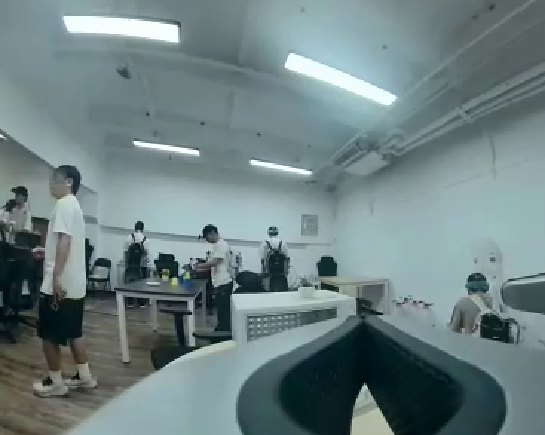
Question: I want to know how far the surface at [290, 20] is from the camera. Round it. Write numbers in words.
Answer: Two hundred three centimetres.

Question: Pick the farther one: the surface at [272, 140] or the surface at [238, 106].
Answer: The surface at [272, 140].

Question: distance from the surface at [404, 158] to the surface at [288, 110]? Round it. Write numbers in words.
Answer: Two hundred fifteen centimetres.

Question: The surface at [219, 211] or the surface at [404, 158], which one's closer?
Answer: The surface at [404, 158].

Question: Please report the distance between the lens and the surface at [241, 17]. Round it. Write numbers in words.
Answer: Two hundred eight centimetres.

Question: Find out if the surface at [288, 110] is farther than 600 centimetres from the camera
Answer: No.

